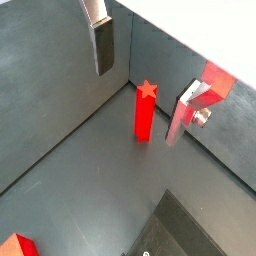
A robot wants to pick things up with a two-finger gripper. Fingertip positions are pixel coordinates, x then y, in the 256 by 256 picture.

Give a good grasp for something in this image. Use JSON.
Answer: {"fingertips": [[129, 102], [160, 107]]}

